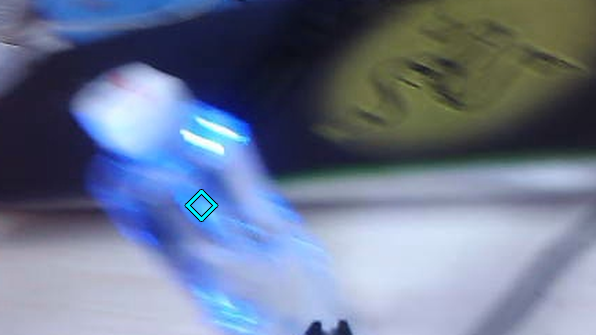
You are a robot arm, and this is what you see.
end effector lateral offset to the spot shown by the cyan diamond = 6 centimetres left
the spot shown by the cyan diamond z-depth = 23 centimetres
